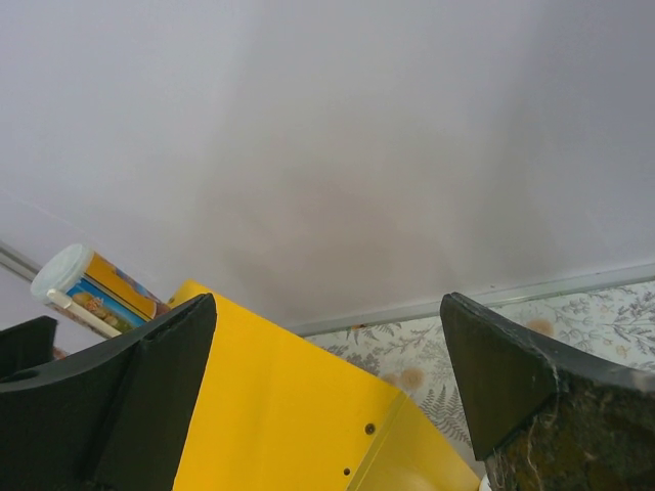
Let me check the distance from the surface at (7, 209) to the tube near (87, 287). Looks like 47.4 centimeters.
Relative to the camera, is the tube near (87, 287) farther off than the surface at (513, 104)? Nope
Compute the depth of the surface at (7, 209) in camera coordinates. It's roughly 68.4 centimeters from the lens.
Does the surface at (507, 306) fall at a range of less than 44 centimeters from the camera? Nope
